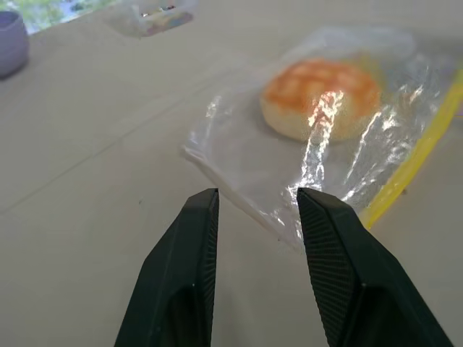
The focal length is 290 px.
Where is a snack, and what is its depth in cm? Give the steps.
Location: (320, 99)
Edges: (261, 95), (378, 105)
Apparent size = √((378 − 261)² + (105 − 95)²) = 117 px
Physical size ≈ 9.0 cm
Distance = focal length × physical size ÷ apparent size = 290 × 9.0 ÷ 117 = 22.3 cm
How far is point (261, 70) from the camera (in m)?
0.28
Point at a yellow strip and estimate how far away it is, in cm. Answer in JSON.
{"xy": [407, 170], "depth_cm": 18.1}
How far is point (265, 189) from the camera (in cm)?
18.6
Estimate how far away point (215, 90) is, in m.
0.26
